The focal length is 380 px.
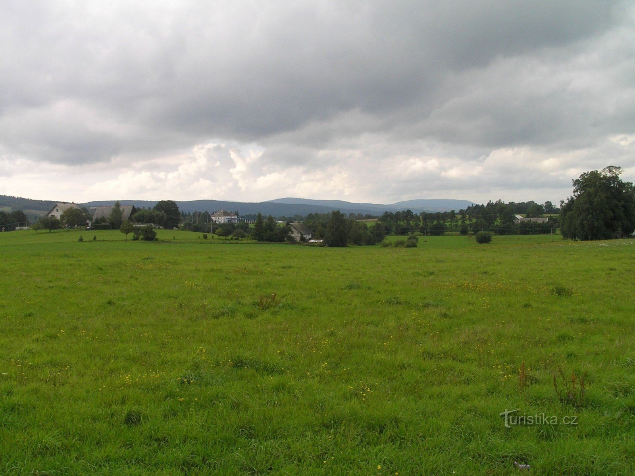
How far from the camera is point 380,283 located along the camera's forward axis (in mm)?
17855

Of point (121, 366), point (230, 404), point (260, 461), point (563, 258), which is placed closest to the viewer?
point (260, 461)

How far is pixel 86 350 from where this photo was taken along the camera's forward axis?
8534mm

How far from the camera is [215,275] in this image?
67.7ft

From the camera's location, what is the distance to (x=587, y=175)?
243ft

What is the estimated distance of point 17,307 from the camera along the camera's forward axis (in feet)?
41.4

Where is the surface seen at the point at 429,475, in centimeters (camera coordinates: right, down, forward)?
(132, 281, 446)

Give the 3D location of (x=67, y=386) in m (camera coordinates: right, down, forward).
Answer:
(-4.32, 2.57, 6.54)

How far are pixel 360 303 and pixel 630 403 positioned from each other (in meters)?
8.25

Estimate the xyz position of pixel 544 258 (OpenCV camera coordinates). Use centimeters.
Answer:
(1850, 165, 3084)

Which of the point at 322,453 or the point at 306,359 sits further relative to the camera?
the point at 306,359

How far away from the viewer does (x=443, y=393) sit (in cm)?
646

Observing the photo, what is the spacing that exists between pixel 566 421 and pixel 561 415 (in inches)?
5.0

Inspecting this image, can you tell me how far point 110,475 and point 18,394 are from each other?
289 centimetres

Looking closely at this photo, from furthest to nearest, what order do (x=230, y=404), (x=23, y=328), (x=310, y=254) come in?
(x=310, y=254) → (x=23, y=328) → (x=230, y=404)

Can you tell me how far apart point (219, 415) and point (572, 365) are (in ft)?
22.7

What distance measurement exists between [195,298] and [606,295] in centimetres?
1612

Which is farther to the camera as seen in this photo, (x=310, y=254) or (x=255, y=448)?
(x=310, y=254)

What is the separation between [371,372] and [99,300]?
36.8 feet

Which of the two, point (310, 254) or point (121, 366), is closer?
point (121, 366)

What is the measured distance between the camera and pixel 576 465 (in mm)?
4593

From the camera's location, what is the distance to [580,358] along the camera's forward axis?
8.13m

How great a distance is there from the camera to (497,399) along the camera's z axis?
618 cm
